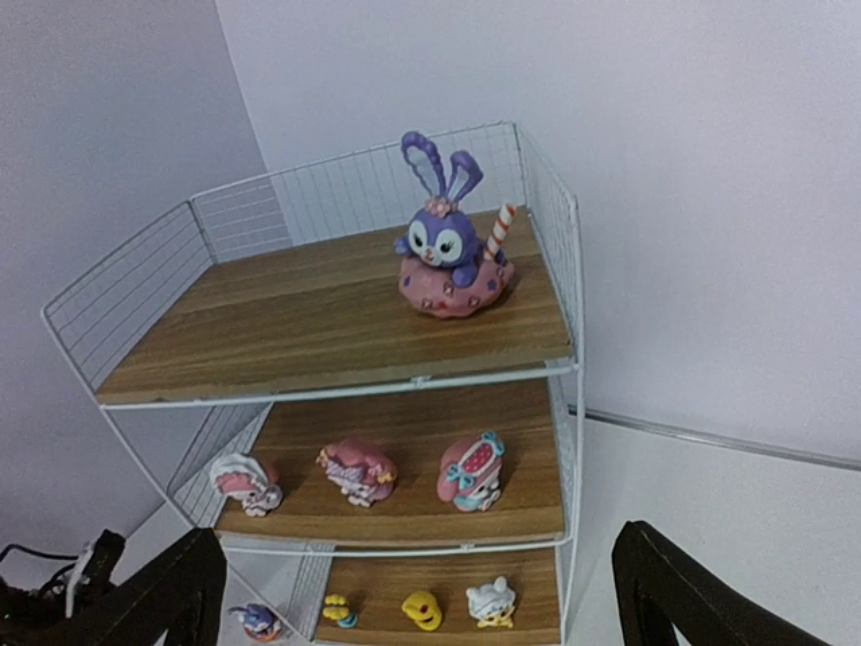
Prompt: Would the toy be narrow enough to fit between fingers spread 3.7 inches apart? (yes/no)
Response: Yes.

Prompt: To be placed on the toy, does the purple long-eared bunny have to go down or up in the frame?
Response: Down.

